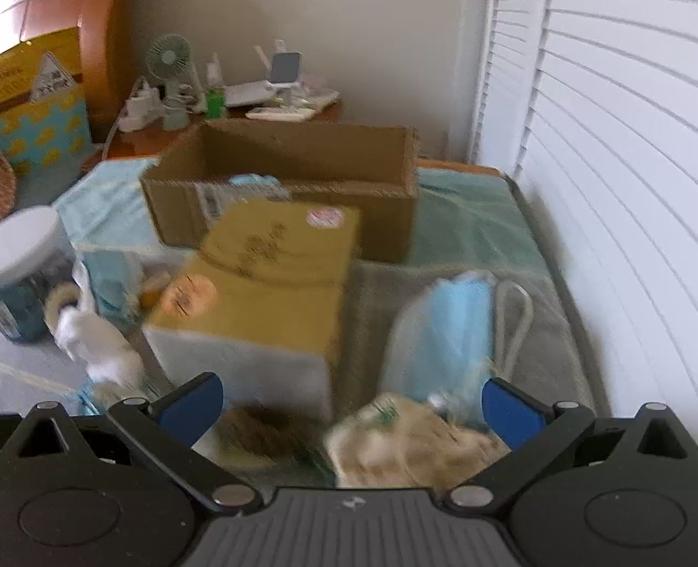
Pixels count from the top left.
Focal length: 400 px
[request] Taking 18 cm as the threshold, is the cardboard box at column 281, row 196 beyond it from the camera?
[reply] yes
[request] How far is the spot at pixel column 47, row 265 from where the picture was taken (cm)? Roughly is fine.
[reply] 24 cm
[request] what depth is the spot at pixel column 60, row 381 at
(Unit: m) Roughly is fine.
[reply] 0.22 m
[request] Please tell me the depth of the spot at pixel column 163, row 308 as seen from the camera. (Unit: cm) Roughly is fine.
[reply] 19 cm
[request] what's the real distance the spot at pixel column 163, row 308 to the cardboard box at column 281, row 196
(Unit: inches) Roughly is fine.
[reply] 5 in
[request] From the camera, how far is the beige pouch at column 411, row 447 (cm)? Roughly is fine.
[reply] 16 cm
